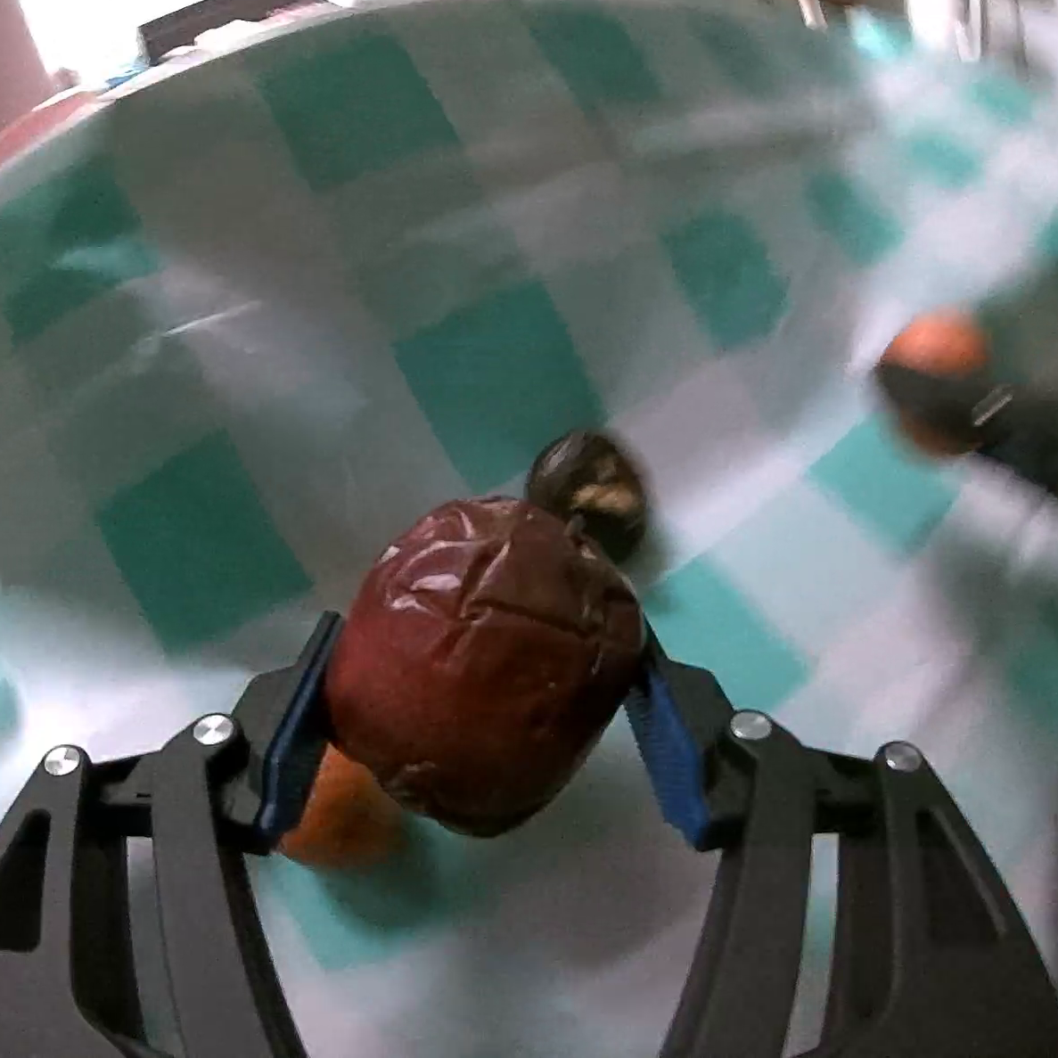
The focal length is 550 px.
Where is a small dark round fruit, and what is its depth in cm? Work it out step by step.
Position in the image: (583, 476)
Edges: (543, 450), (646, 523)
Span in pixels = √((646 − 543)² + (523 − 450)²) = 126 px
Real span ≈ 3.9 cm
Depth = focal length × real span ÷ span in pixels = 550 × 3.9 ÷ 126 = 17.0 cm
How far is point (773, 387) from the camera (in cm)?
19.5
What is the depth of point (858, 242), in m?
0.217
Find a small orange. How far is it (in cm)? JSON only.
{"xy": [944, 340], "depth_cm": 11.1}
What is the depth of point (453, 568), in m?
0.088
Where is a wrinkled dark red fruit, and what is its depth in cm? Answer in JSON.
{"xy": [494, 637], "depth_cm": 8.1}
